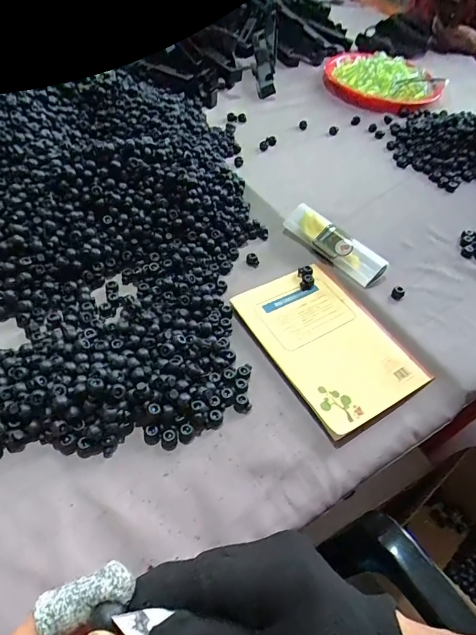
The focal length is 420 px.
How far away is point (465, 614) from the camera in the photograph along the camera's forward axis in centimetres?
35.7

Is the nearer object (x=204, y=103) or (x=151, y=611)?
(x=151, y=611)

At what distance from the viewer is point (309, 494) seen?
390 millimetres

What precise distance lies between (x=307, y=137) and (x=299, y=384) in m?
0.543

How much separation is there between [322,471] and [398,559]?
0.104 metres

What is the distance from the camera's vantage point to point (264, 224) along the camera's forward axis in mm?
627

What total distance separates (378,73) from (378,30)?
0.300m

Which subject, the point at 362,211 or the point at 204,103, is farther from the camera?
the point at 204,103

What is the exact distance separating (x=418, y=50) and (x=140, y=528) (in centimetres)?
118.6

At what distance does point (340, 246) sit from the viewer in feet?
1.860

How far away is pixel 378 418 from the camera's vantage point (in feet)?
1.432

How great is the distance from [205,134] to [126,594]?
693 mm

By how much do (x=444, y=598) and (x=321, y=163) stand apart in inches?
25.62

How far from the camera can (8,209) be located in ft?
1.690

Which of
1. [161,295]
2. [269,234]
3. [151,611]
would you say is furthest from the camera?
[269,234]

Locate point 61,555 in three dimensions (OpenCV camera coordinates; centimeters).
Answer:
(-14.1, 19.1, 33.7)

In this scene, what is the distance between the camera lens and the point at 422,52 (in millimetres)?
1019

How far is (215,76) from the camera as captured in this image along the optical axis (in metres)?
0.880

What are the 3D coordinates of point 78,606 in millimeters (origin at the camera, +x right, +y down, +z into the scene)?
(-71, 129, 188)

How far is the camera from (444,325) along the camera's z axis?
0.511 m

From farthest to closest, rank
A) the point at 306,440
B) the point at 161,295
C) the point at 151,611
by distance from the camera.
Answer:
the point at 161,295
the point at 306,440
the point at 151,611

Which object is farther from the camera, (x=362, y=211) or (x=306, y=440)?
(x=362, y=211)

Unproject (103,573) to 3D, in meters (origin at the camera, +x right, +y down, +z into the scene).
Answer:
(-0.062, 0.118, 0.194)
